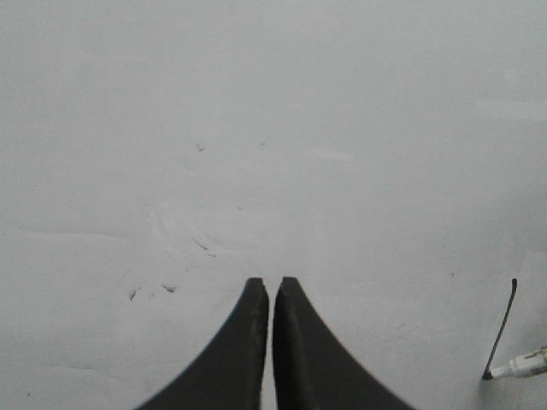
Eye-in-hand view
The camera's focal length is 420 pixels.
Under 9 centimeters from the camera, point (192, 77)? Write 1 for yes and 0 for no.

0

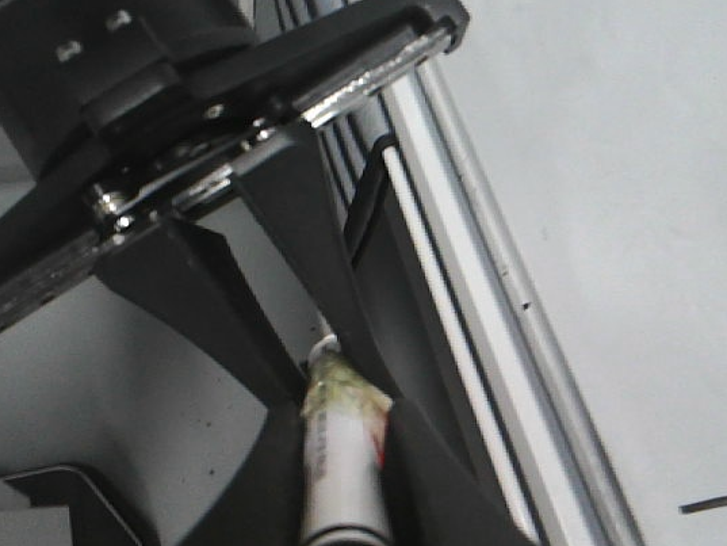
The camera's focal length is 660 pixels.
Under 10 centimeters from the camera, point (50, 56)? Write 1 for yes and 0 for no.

0

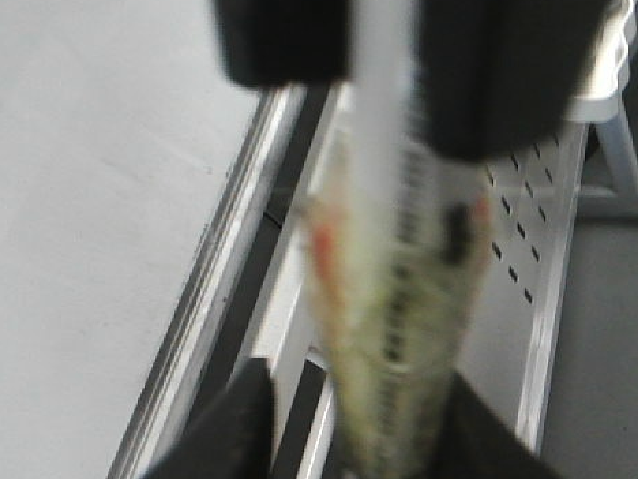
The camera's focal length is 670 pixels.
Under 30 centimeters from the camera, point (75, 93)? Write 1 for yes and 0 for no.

1

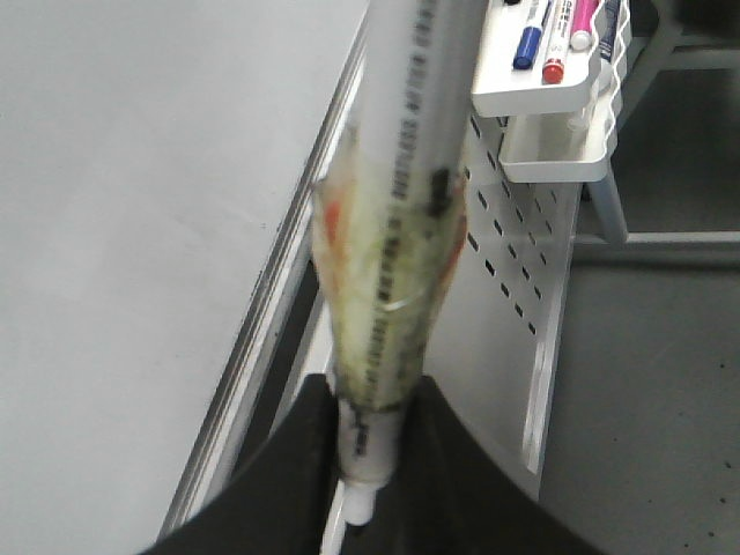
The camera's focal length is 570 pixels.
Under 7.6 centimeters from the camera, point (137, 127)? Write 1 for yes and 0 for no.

0

